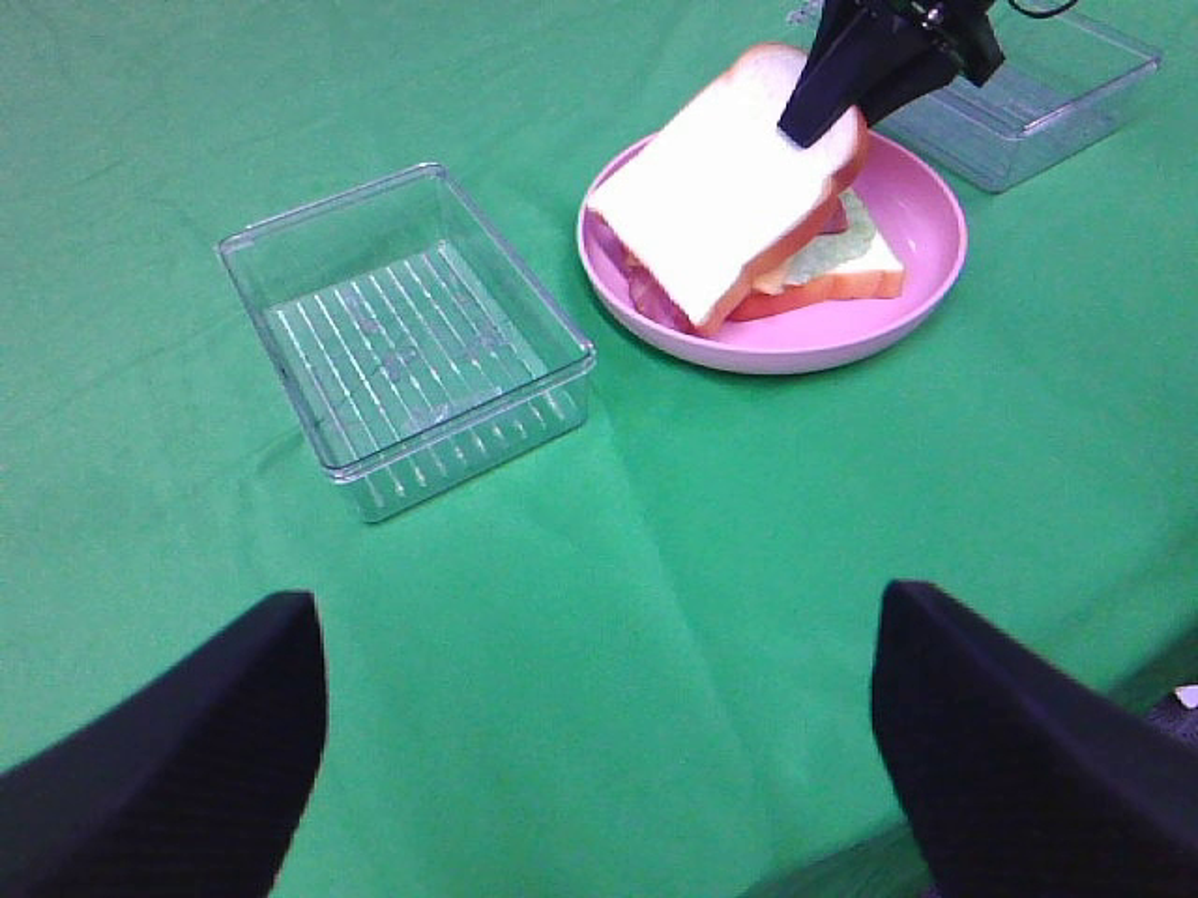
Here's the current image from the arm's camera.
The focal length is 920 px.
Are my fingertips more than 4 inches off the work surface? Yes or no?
Yes.
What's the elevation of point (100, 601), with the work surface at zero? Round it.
0 inches.
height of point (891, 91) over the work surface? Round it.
4 inches.
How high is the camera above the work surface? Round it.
14 inches.
